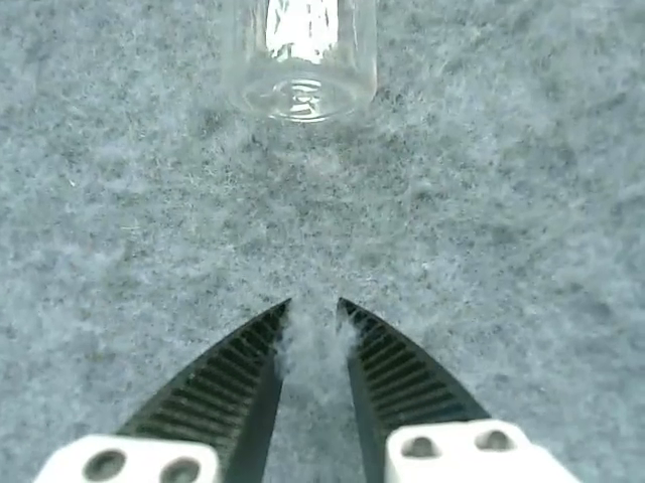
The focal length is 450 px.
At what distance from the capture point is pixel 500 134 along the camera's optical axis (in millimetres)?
135

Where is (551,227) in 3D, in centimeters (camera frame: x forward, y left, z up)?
(13.1, -6.6, 0.3)

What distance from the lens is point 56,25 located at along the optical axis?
0.155 metres

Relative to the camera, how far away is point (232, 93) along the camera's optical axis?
0.477ft

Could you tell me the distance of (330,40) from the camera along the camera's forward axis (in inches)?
5.56

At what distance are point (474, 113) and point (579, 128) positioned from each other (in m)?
0.030

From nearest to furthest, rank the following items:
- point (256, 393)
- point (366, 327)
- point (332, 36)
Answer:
1. point (256, 393)
2. point (366, 327)
3. point (332, 36)

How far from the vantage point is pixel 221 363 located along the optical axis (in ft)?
0.339

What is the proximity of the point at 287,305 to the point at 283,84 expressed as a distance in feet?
0.227

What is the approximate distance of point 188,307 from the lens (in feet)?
0.461

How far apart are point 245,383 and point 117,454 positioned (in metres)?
0.030

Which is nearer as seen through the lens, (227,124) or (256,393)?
(256,393)

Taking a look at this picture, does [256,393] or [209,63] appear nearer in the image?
[256,393]

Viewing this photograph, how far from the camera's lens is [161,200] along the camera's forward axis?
0.145 meters

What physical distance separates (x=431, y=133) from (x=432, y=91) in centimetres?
1.3

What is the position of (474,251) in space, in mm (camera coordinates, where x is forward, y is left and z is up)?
(133, -44, -3)

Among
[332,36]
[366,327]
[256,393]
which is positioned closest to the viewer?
[256,393]

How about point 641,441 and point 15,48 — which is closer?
point 641,441

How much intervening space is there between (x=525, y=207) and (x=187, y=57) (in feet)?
0.377

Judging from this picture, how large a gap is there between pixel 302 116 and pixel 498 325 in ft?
0.280

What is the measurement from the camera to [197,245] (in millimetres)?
142

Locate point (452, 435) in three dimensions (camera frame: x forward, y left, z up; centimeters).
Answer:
(7.7, -2.2, -3.3)

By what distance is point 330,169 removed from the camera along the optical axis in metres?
0.140
